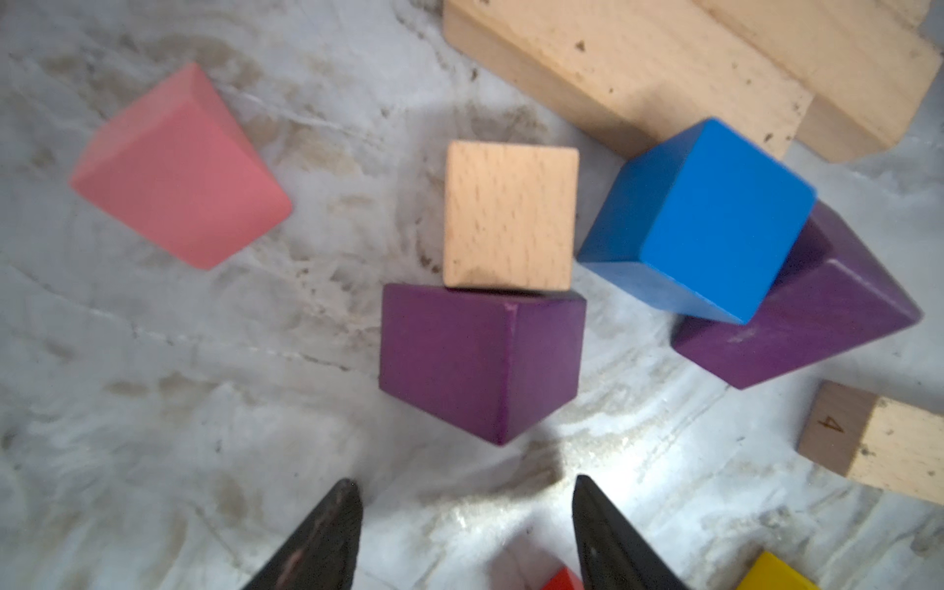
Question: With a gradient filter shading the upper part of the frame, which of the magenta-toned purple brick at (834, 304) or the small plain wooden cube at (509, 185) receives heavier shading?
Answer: The small plain wooden cube.

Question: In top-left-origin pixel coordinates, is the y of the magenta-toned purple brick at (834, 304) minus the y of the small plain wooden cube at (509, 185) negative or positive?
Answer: Positive.

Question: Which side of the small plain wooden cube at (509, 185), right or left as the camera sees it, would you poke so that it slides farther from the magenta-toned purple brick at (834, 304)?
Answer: Right.

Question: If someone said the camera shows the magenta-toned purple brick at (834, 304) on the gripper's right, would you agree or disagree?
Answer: Agree.

